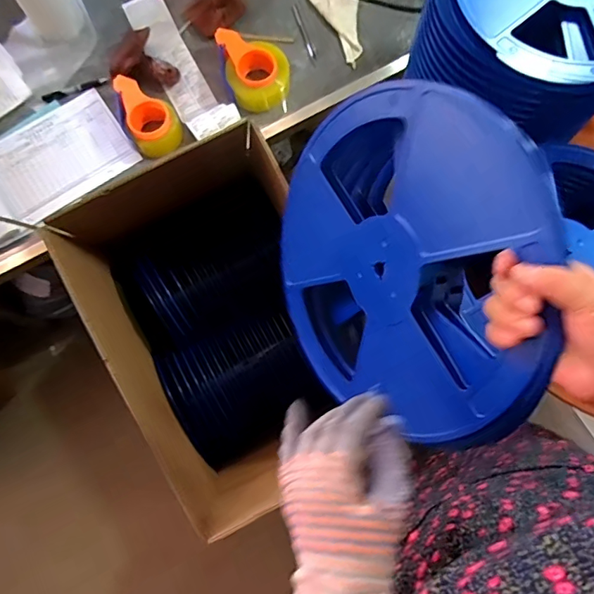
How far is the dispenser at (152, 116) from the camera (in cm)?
95.9
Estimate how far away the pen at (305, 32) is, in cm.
102.9
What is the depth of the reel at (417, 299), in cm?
46.5
